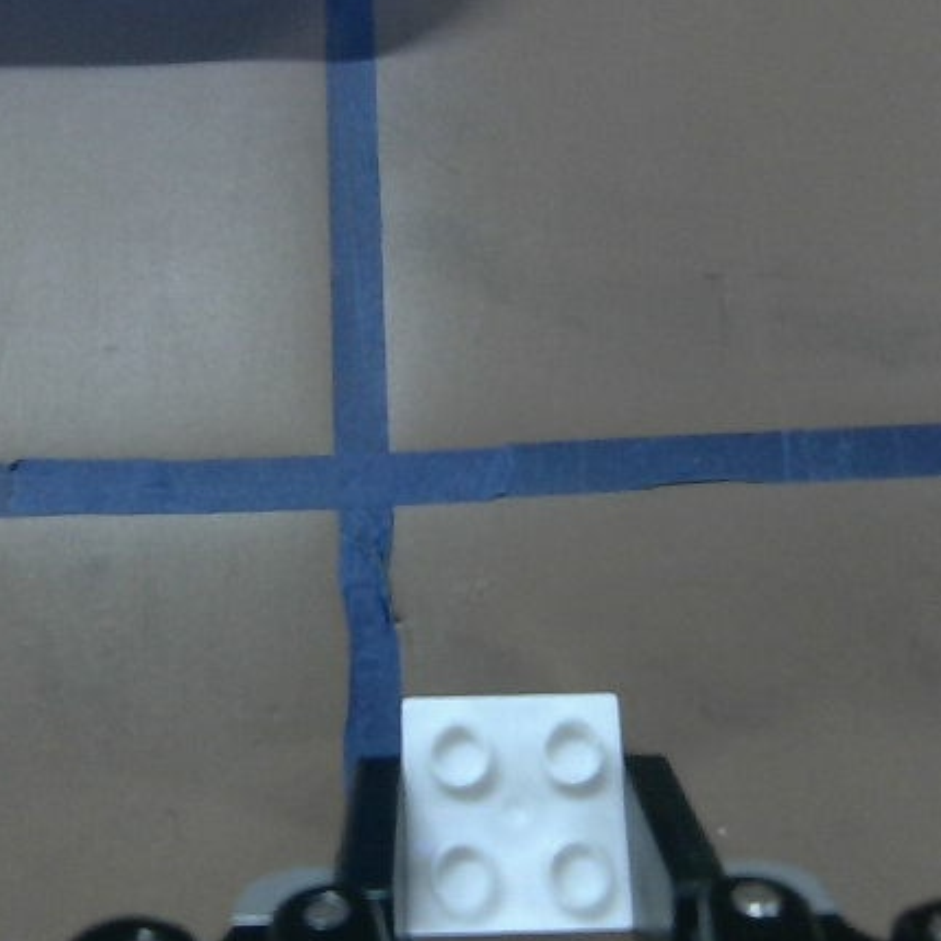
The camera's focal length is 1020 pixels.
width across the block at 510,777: 3.1 cm
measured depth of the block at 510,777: 14.3 cm
